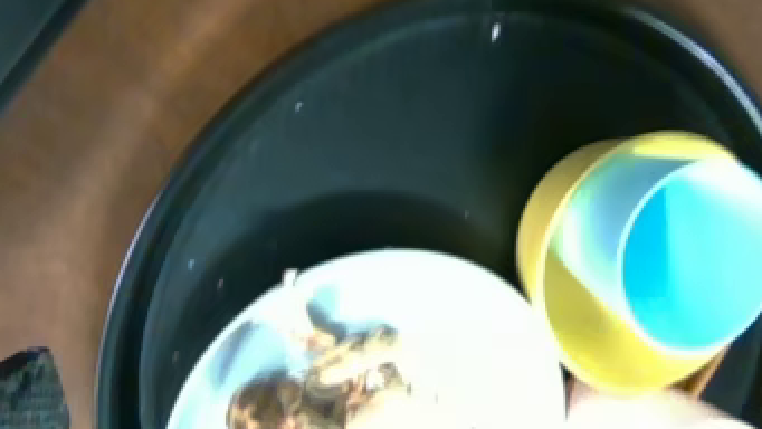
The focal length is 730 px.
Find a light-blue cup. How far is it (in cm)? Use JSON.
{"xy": [671, 224], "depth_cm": 33.5}
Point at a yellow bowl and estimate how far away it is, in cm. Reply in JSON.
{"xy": [611, 358], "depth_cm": 32.6}
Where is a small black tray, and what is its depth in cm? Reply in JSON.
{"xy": [387, 146], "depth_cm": 32.5}
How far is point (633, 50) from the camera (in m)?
0.358
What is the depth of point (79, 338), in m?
0.297
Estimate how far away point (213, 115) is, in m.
0.301
